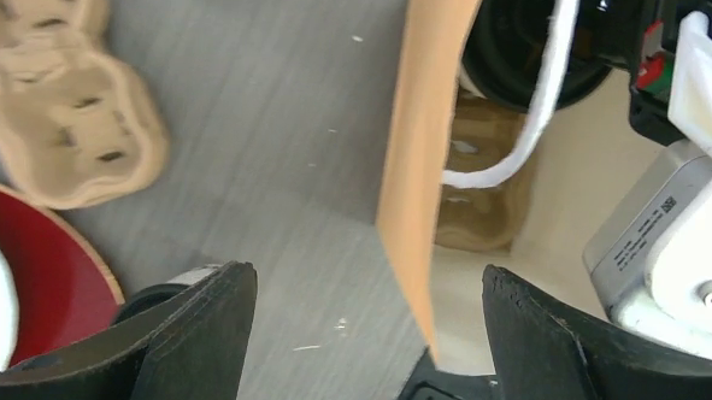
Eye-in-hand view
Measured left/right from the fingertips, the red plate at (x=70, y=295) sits 26.0 cm left.
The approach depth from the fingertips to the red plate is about 12.4 cm.
